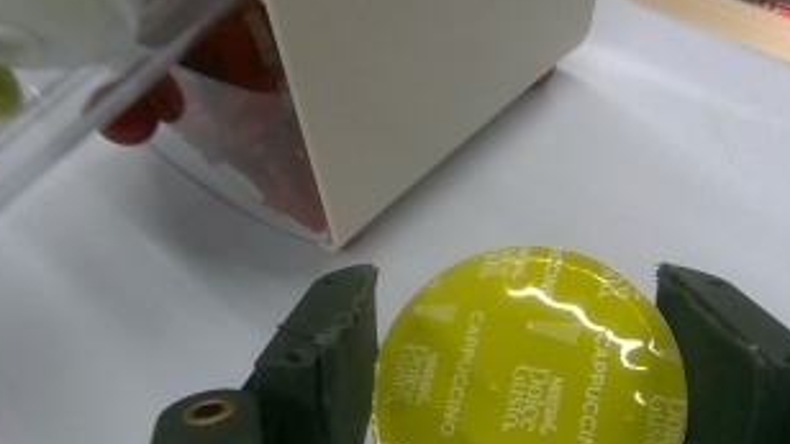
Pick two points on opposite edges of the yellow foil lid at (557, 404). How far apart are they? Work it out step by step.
Physical size ≈ 4.9 cm
Edge pixels: (375, 404), (686, 404)
Apparent size = 686 − 375 = 311 px
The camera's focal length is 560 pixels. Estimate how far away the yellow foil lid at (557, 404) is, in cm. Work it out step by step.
Depth = focal length × physical size ÷ apparent size = 560 × 4.9 ÷ 311 = 8.8 cm
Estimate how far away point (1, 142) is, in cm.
9.5
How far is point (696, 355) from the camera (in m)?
0.087
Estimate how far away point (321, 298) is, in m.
0.087
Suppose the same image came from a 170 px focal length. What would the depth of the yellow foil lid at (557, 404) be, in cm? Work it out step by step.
Depth = focal length × physical size ÷ apparent size = 170 × 4.9 ÷ 311 = 2.7 cm
